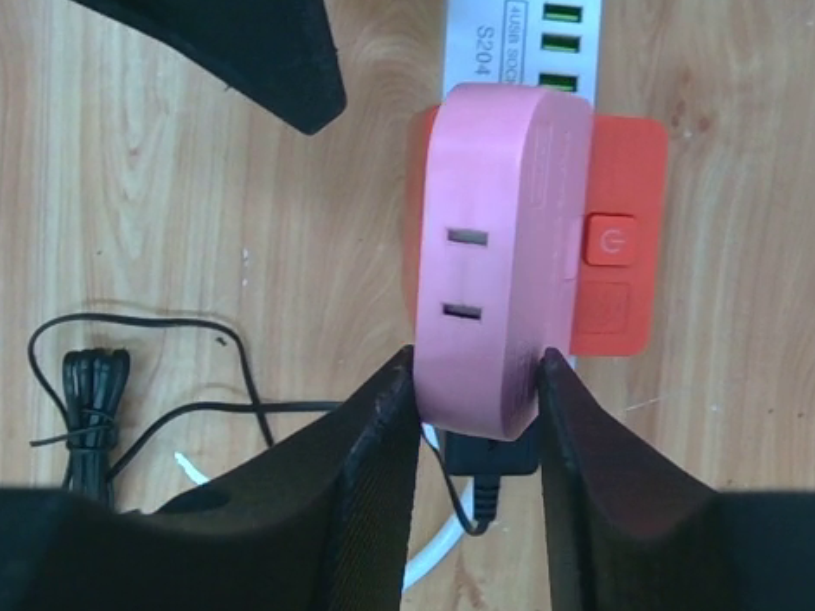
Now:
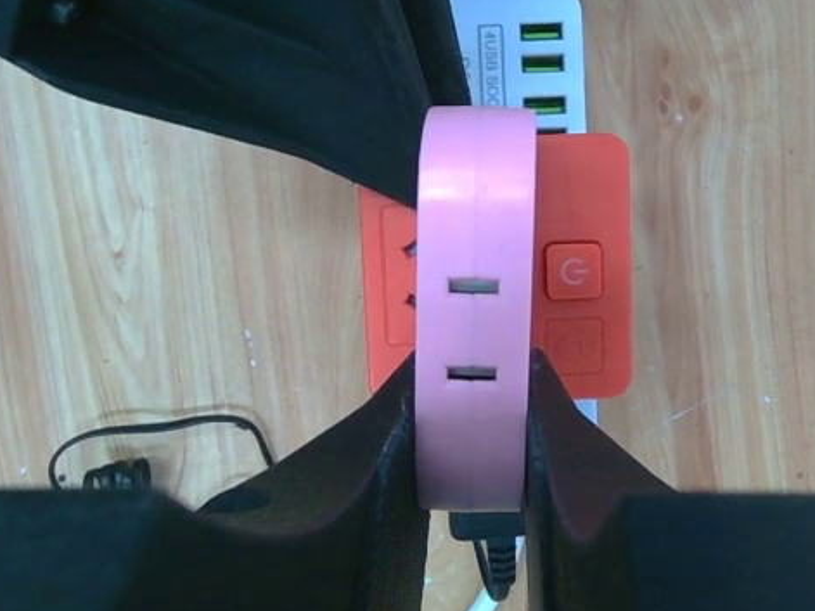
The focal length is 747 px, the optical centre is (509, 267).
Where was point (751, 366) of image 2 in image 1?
[706, 374]
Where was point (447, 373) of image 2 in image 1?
moved
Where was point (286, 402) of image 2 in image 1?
[270, 325]
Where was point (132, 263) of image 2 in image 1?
[145, 163]
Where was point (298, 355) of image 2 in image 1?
[290, 283]
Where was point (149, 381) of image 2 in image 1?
[139, 279]
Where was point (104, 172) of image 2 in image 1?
[136, 68]
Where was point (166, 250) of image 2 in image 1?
[182, 157]
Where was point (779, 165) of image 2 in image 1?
[767, 196]
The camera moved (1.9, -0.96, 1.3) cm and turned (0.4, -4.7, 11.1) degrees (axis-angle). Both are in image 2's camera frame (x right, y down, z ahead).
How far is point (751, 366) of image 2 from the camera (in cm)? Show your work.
Same point in image 1: (706, 374)
Lens distortion: small
With the camera's turn undone = (706, 374) rotated by (-0.4, 4.7, -11.1) degrees = (791, 335)
Parallax in x = 791 - 751 = 40 px
Pixels from centre = 791 - 509 = 282 px
Depth = (focal length × move right - pixels from centre × move ahead) / parallax = (747 × 1.9 - 282 × 1.3) / 40 = (1419.3 - 366.6) / 40 = 1052.7 / 40 = 26.3 cm
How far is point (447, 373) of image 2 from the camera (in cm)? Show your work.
Same point in image 1: it moved, so can't triangulate
Depth by eye ≈ 10.6 cm
